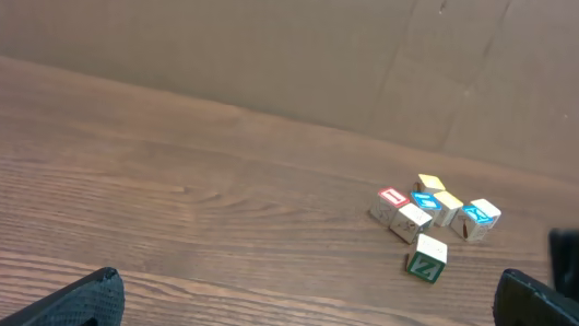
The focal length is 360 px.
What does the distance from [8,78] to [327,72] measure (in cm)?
46.7

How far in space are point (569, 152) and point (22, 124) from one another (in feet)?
2.857

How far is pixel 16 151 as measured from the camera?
38.1 cm

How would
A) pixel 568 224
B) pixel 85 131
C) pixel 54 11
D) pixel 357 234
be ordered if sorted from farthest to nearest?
1. pixel 54 11
2. pixel 568 224
3. pixel 85 131
4. pixel 357 234

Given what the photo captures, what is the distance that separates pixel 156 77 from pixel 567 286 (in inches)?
23.84

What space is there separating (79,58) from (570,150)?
889 mm

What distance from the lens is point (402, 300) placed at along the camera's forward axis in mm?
322

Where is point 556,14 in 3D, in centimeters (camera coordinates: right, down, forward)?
(41.7, -23.1, 53.1)

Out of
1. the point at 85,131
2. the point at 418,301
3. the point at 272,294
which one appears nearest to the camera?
the point at 272,294

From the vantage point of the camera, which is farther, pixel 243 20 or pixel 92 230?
pixel 243 20

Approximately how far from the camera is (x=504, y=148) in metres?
0.644

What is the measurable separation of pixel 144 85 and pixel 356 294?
1.608 feet

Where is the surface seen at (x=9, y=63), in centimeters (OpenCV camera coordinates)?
(-42.8, -15.1, 55.4)

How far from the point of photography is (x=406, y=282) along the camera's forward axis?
342 millimetres

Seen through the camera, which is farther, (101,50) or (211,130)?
(101,50)

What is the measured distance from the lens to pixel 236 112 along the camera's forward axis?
0.592m

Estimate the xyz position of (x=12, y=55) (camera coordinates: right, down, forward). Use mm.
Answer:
(-455, -177, 596)

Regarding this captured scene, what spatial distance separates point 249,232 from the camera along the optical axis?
1.163ft

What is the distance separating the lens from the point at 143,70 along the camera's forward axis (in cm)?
59.9

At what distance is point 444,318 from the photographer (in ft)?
1.029

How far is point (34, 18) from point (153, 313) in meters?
0.545

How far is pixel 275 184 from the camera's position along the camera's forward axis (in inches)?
17.19

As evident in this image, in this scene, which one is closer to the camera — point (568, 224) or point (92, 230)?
point (92, 230)
